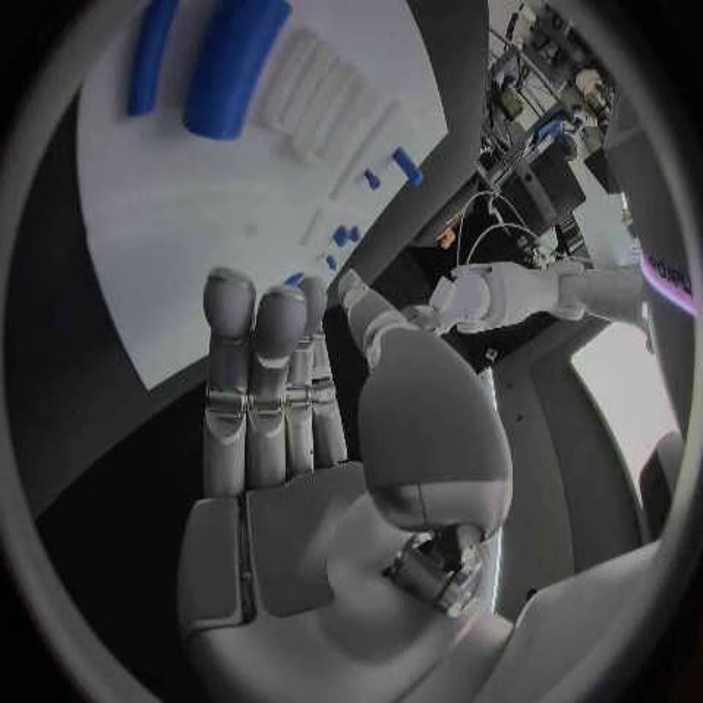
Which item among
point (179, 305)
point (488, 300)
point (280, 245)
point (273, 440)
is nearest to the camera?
point (273, 440)

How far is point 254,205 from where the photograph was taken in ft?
0.459

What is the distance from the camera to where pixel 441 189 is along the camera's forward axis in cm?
43.0

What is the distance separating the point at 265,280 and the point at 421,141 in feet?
0.882

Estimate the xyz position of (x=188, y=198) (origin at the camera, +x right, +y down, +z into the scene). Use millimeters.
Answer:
(-106, -82, 90)

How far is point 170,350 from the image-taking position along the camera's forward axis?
0.177 m

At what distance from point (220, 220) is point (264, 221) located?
47mm

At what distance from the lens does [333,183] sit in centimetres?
18.4

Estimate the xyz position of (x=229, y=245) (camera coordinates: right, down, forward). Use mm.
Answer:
(-108, -78, 151)

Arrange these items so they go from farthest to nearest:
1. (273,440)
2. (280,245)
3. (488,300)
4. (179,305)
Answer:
(488,300), (280,245), (179,305), (273,440)

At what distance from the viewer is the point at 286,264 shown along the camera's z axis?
254mm

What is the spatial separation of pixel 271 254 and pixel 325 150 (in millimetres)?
112

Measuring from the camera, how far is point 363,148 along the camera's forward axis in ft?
0.534

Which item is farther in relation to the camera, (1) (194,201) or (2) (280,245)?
(2) (280,245)

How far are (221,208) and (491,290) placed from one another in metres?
0.457

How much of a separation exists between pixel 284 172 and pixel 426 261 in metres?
2.927

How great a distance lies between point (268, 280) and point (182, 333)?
126 millimetres

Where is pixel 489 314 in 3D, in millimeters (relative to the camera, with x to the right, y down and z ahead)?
(304, -62, 347)

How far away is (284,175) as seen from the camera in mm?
136

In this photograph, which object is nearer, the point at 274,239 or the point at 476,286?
the point at 274,239

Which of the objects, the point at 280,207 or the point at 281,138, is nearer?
the point at 281,138

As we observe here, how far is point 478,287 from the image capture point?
0.333 meters

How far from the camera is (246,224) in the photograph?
0.150 meters
